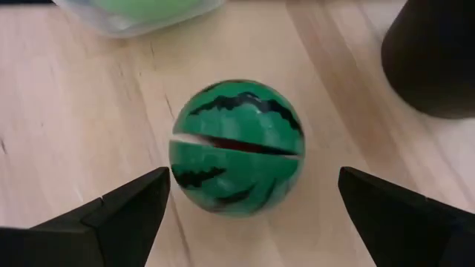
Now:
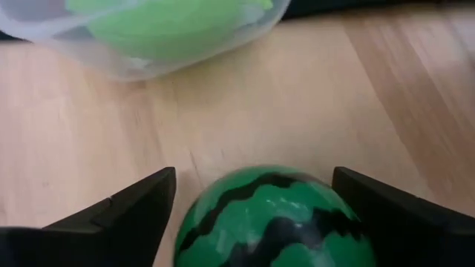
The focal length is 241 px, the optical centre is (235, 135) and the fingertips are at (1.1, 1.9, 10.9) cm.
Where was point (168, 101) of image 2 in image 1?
[146, 58]
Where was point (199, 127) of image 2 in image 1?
[172, 80]
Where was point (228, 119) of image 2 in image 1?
[195, 73]
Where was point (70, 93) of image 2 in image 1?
[60, 50]
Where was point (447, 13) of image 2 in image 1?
[360, 0]
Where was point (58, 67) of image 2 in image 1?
[48, 28]
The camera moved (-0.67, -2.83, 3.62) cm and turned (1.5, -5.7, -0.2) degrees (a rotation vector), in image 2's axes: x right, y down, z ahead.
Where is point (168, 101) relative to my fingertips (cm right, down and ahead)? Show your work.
Same point in image 1: (146, 58)
Lens distortion: small
With the camera's turn undone = (146, 58) rotated by (-1.5, 5.7, 0.2) degrees = (173, 67)
Shift in y = 67 - 101 = -34 px
Pixels from centre = 67 - 135 = -68 px
Depth = (focal length * move down - pixels from centre * move ahead) / shift = (241 * (-2.83) - (-68) * 3.62) / (-34) = (-682.03 - (-246.16)) / (-34) = -435.87 / (-34) = 12.8 cm
Right of the camera = (x - centre x) * depth / focal length = (168 - 235) * 12.8 / 241 = -3.6 cm
Down from the camera = (y - centre y) * depth / focal length = (101 - 135) * 12.8 / 241 = -1.8 cm
From the fingertips = (right, down, depth) - fingertips = (-3.6, -1.8, 12.8) - (1.1, 1.9, 10.9) = (-4.7, -3.7, 1.9) cm
If I closed now, would that point be between the fingertips? no
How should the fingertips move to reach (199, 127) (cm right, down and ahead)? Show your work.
Same point in image 1: (172, 80)
Lens distortion: small
With the camera's turn undone = (172, 80) rotated by (-1.5, 5.7, 0.2) degrees = (197, 87)
Shift in y = 87 - 127 = -40 px
Pixels from centre = 87 - 135 = -48 px
Depth = (focal length * move down - pixels from centre * move ahead) / shift = (241 * (-2.83) - (-48) * 3.62) / (-40) = (-682.03 - (-173.76)) / (-40) = -508.27 / (-40) = 12.7 cm
Right of the camera = (x - centre x) * depth / focal length = (199 - 235) * 12.7 / 241 = -1.9 cm
Down from the camera = (y - centre y) * depth / focal length = (127 - 135) * 12.7 / 241 = -0.4 cm
From the fingertips = (right, down, depth) - fingertips = (-1.9, -0.4, 12.7) - (1.1, 1.9, 10.9) = (-3.0, -2.3, 1.8) cm
If I closed now, would that point be between the fingertips? no
